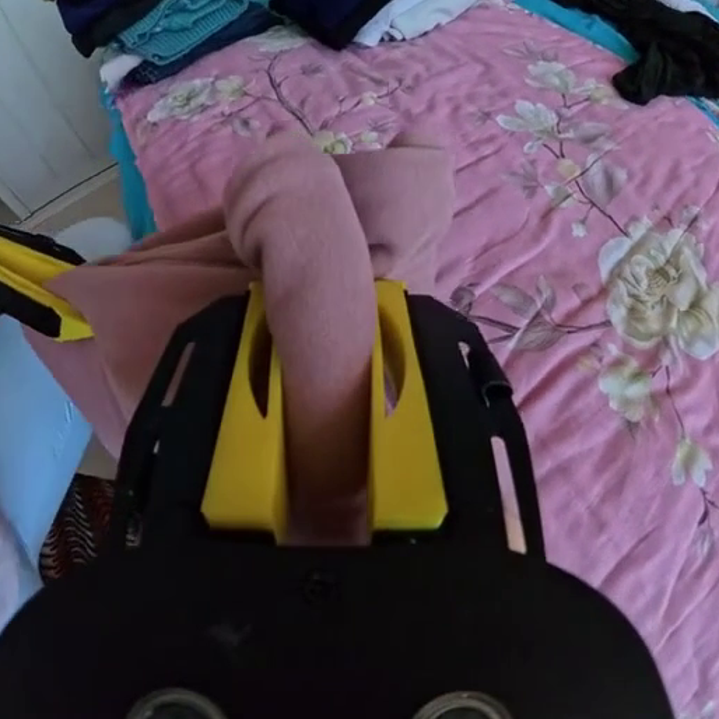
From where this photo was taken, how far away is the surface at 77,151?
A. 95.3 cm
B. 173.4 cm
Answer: A
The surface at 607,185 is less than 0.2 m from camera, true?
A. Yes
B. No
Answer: B
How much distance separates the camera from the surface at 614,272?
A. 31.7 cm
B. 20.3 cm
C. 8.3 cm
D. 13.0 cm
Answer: A
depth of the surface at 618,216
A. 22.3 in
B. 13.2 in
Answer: B
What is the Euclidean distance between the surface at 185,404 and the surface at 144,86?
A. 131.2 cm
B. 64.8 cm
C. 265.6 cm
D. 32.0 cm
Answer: B
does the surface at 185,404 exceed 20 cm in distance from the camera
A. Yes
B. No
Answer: B
